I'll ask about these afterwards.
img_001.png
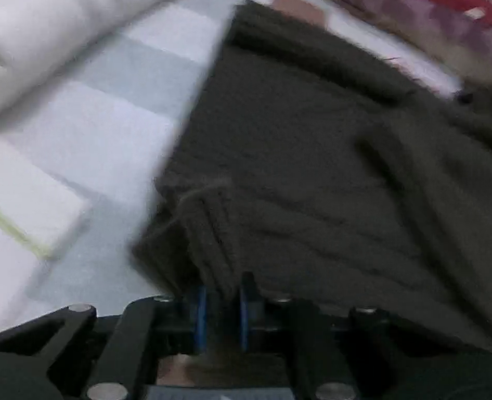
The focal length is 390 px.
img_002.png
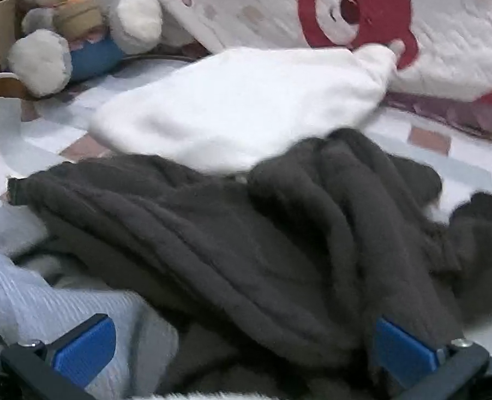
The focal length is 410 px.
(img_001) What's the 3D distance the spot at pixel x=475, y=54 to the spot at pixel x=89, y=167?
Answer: 52 cm
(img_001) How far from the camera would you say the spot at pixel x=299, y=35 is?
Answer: 29 cm
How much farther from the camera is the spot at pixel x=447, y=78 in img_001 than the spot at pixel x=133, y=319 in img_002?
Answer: 20 cm
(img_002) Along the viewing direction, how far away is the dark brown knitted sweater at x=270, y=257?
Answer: 30 cm
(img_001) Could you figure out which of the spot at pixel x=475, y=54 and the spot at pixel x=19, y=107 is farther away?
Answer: the spot at pixel x=475, y=54
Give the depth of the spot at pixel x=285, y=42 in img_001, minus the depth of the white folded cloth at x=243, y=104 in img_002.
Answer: -23 cm
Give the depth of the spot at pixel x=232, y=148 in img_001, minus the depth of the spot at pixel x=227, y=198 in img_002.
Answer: -11 cm
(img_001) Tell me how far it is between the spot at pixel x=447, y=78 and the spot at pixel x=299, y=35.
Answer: 29 cm
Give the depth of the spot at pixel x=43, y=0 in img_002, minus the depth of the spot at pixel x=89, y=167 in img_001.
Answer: 45 cm
